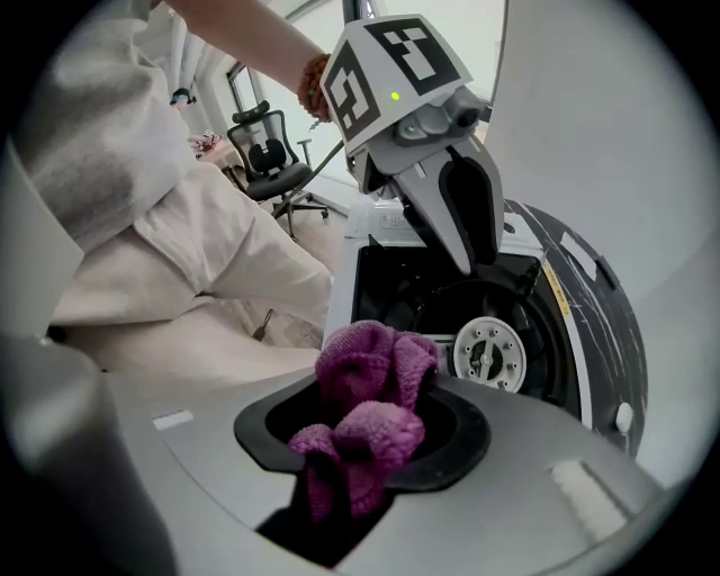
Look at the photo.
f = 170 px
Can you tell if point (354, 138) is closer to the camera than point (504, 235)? yes
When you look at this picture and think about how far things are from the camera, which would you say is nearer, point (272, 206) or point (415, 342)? point (415, 342)
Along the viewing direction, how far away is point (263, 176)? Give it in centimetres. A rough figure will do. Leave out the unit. 118
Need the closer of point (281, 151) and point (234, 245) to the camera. point (234, 245)
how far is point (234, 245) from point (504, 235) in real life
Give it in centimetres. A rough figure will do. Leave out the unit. 39
